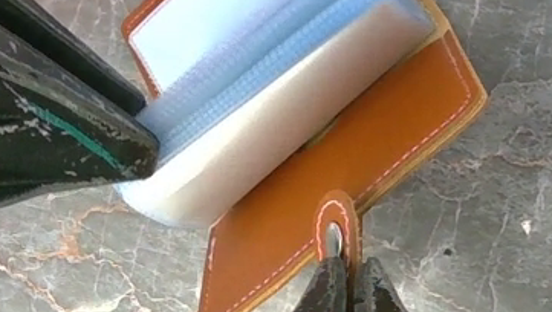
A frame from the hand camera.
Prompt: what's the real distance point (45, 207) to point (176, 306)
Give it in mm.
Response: 78

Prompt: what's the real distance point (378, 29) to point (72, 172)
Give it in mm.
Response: 83

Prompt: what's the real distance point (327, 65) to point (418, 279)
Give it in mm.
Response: 81

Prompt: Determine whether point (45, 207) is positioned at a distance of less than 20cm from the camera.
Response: no

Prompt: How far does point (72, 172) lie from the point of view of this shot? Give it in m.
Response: 0.171

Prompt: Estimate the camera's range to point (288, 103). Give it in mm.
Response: 172

